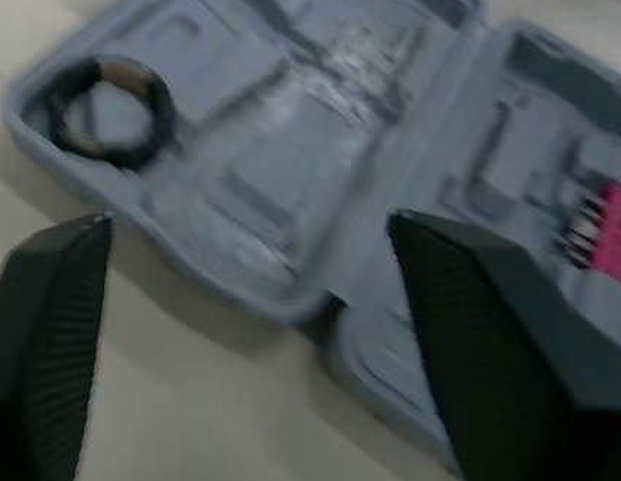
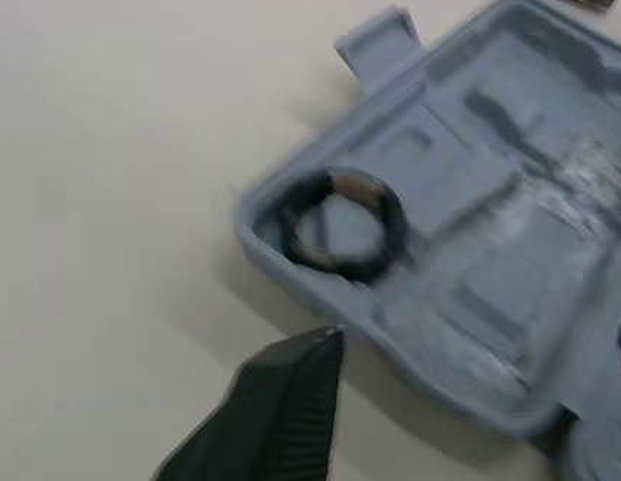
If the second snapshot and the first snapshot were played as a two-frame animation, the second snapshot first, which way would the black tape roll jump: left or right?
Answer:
Left
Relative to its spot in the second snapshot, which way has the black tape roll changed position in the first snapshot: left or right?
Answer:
Left
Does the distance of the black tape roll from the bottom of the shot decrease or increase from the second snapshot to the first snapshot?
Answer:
Increase
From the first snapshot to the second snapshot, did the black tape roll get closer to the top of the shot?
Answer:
No
